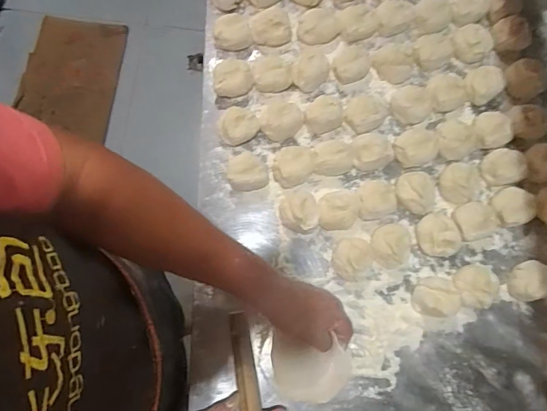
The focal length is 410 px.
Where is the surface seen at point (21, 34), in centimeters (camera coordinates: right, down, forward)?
(-79.4, -53.8, 128.8)

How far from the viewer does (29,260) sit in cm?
24.0

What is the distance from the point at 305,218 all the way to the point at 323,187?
0.227 ft

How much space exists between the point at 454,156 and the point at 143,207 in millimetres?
417

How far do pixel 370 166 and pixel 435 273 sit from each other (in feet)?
0.53

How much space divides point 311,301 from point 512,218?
29.2cm

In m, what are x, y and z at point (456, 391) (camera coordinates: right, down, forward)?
(0.223, 0.227, 0.500)

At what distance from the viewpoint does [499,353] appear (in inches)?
20.13

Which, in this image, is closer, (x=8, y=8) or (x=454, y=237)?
(x=454, y=237)

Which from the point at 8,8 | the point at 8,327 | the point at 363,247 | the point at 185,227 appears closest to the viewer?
the point at 8,327

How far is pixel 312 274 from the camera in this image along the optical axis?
0.52 m

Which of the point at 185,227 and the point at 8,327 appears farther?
the point at 185,227

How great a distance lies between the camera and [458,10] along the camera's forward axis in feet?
1.90

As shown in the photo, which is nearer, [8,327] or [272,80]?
[8,327]

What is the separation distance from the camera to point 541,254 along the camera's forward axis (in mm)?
536

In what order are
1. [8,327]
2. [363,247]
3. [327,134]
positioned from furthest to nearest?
1. [327,134]
2. [363,247]
3. [8,327]

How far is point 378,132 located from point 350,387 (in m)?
0.33

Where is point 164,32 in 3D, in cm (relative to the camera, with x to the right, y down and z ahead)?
(-37.7, -59.8, 141.7)

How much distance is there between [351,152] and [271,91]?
14.4cm

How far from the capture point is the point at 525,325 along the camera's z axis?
520mm

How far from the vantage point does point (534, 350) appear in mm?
513

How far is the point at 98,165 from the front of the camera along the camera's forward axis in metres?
0.32

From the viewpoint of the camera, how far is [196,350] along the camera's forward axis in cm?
49.8
